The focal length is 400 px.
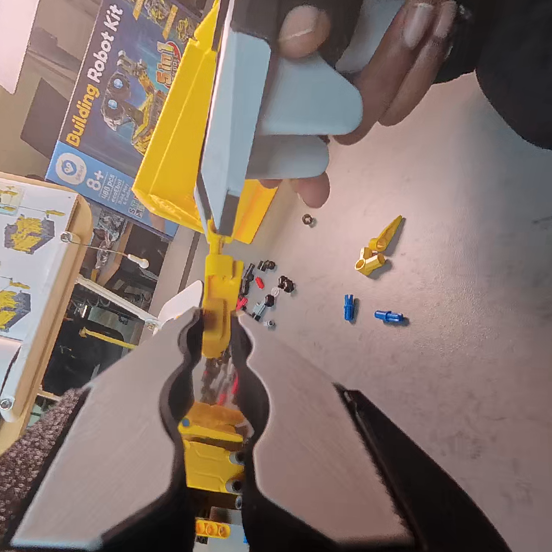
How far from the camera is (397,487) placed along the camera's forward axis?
0.231 ft

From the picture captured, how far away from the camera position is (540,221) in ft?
0.596

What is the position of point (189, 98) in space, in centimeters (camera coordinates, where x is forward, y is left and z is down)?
(61.4, 13.3, -23.9)

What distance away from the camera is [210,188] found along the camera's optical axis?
6.11 inches

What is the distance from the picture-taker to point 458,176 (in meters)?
0.229

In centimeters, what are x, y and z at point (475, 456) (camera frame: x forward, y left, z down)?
(15.3, -7.4, 7.0)

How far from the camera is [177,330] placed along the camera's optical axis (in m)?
0.115

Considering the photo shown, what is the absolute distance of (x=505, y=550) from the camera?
61mm

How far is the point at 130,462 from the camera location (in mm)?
68

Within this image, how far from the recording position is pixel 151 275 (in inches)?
96.85

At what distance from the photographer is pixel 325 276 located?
28.6 centimetres
